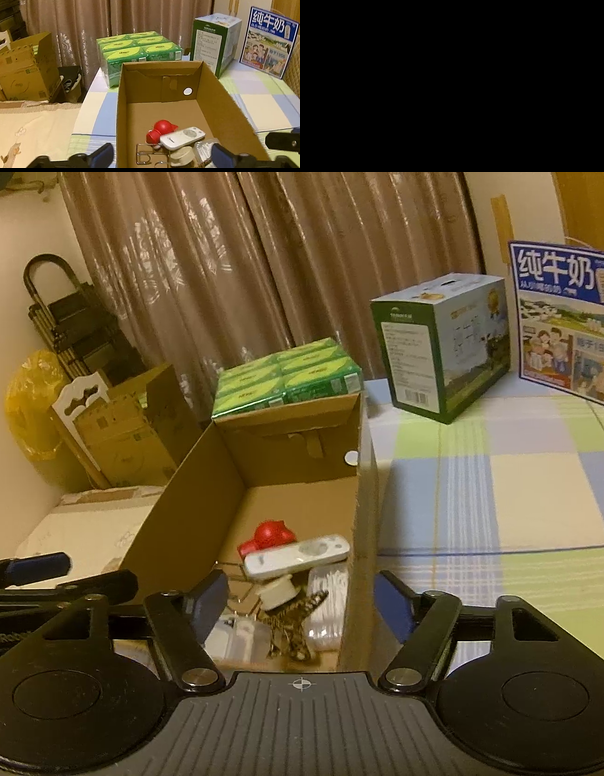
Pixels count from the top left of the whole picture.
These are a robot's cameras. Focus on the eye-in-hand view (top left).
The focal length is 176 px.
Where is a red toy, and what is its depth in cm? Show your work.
Position in the image: (158, 130)
Opposite edges: (146, 141), (170, 122)
Size in pixels = sqrt((170 - 146)^2 + (141 - 122)^2) = 31 px
True size: about 6.6 cm
Depth = focal length * true size / size in pixels = 176 * 6.6 / 31 = 37.5 cm
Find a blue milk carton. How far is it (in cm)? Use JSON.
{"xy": [271, 40], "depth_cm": 61.3}
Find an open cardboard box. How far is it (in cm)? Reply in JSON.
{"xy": [228, 103], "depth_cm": 33.5}
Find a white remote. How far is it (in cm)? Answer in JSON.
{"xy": [182, 138], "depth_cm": 35.3}
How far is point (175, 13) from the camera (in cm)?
135.5
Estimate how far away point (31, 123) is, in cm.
74.1
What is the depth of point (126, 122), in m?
0.41
